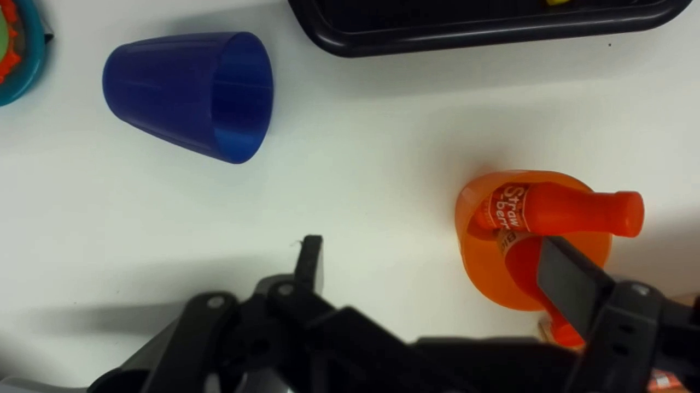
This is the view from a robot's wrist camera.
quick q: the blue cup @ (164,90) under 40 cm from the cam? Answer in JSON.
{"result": true}
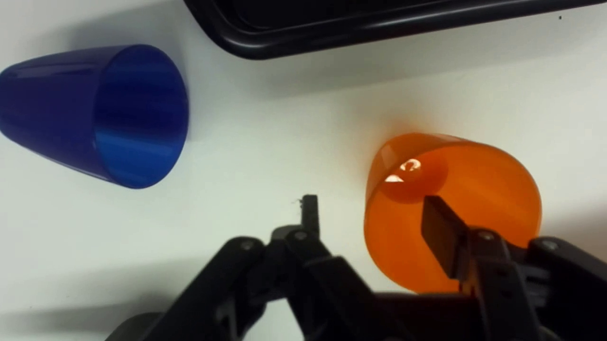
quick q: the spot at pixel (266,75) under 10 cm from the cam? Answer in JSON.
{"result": false}
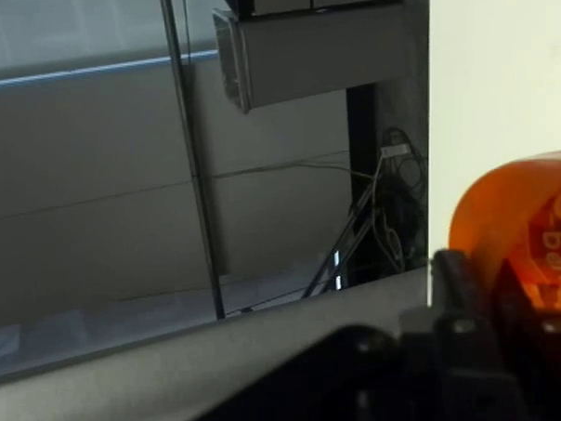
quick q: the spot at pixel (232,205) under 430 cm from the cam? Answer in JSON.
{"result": true}
